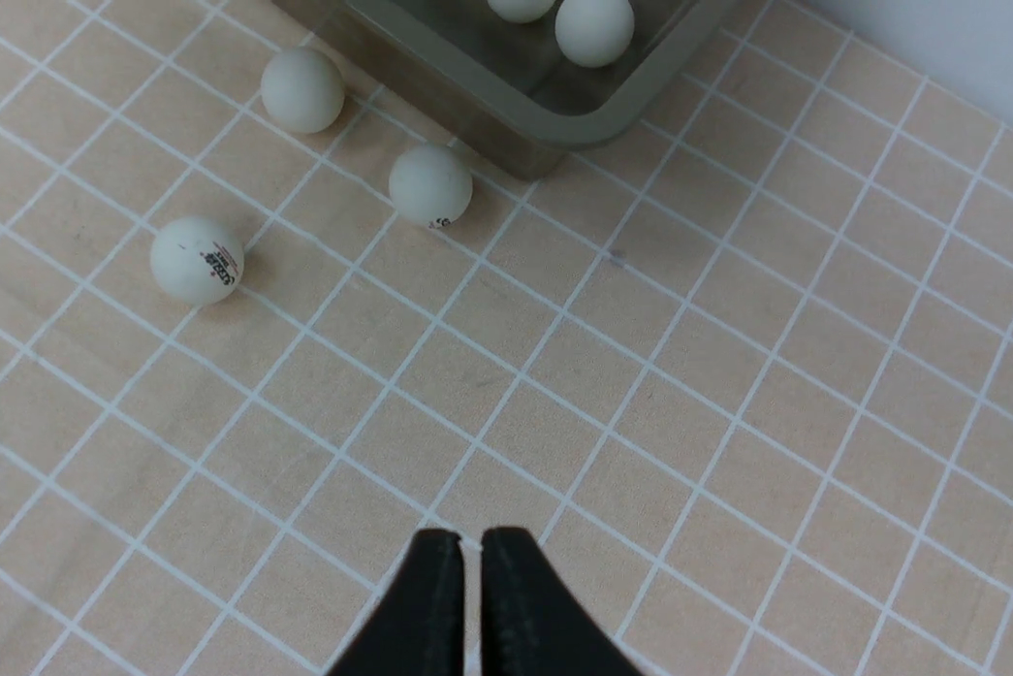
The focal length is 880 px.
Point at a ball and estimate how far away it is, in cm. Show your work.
Pixel: (196, 248)
Edge pixels: (155, 240), (239, 282)
Size in the image = √((239 − 155)² + (282 − 240)²) = 94 px
Physical size ≈ 3.9 cm
Depth = focal length × physical size / size in the image = 880 × 3.9 / 94 = 36.5 cm
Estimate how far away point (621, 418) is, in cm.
41.0
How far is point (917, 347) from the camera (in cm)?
43.6
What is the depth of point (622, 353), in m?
0.42
